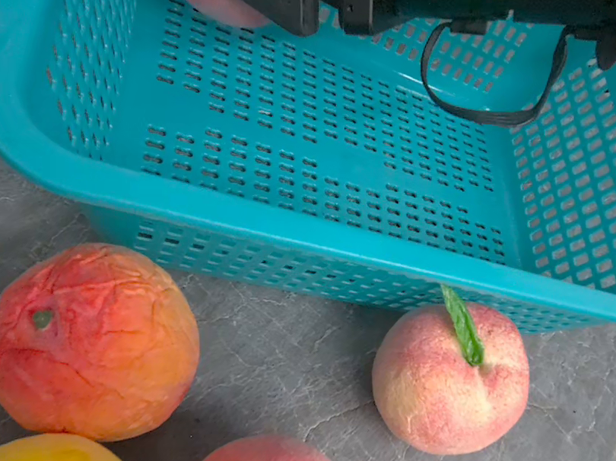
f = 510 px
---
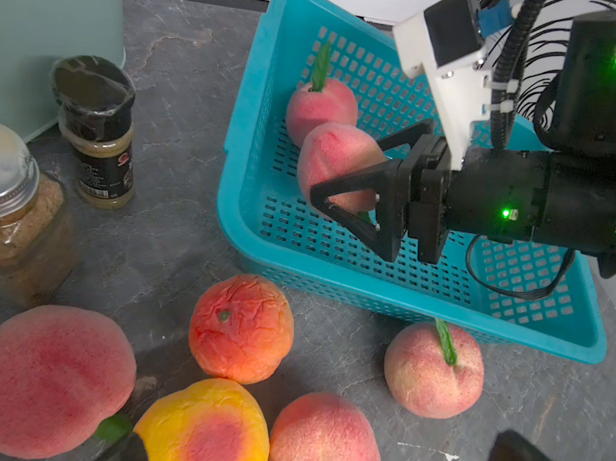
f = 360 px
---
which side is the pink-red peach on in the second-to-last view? right
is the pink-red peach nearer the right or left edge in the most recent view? right
